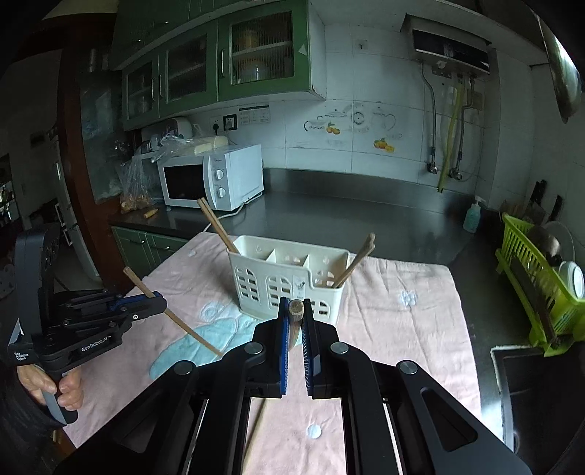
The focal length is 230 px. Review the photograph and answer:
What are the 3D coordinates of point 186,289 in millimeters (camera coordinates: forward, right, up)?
(483, -248, -95)

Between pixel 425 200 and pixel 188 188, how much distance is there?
3.616 feet

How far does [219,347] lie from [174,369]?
0.34 m

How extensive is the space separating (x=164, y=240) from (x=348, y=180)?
2.890ft

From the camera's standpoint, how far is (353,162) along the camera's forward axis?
980 mm

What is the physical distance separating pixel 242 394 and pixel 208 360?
0.34 meters

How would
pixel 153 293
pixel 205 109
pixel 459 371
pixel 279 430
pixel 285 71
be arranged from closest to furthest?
pixel 153 293 → pixel 279 430 → pixel 459 371 → pixel 285 71 → pixel 205 109

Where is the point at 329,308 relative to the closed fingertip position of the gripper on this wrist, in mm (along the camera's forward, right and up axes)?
(222, 59, -60)

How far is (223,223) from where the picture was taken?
81.6 cm

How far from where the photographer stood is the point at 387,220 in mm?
828

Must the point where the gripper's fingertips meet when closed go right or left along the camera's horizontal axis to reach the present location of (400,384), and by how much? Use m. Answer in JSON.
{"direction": "right", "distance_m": 0.034}

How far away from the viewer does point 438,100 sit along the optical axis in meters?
0.68

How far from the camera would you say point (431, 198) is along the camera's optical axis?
910mm

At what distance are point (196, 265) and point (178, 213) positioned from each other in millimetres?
501

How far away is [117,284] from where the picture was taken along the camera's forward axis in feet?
3.58

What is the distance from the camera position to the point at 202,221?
852mm

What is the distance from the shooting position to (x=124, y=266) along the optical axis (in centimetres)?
112.4

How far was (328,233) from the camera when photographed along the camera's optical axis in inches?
28.95

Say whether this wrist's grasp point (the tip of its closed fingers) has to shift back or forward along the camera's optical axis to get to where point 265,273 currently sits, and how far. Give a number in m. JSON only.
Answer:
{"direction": "forward", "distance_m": 0.217}

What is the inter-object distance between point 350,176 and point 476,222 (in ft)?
2.06

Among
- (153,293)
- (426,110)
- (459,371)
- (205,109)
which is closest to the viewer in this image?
(153,293)

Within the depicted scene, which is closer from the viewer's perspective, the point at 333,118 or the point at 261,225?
the point at 261,225

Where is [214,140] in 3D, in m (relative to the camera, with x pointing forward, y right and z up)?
(0.947, -0.372, 0.519)

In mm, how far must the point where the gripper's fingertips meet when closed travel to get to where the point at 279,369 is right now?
60

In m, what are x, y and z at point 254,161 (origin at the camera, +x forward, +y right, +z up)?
(0.970, -0.169, 0.399)

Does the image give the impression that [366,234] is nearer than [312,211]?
Yes
